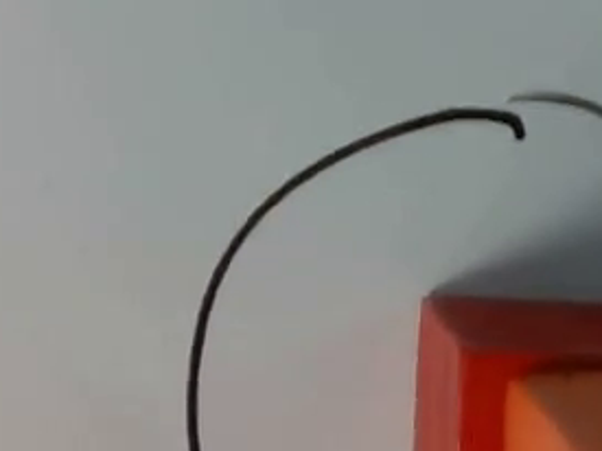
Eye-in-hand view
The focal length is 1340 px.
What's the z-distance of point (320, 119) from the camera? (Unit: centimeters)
It's roughly 22.1 cm from the lens.
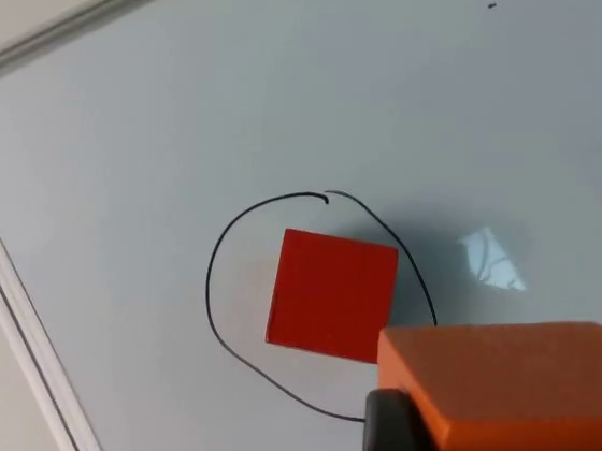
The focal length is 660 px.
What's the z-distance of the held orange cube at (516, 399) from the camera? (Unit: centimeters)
It's roughly 10.0 cm from the lens.
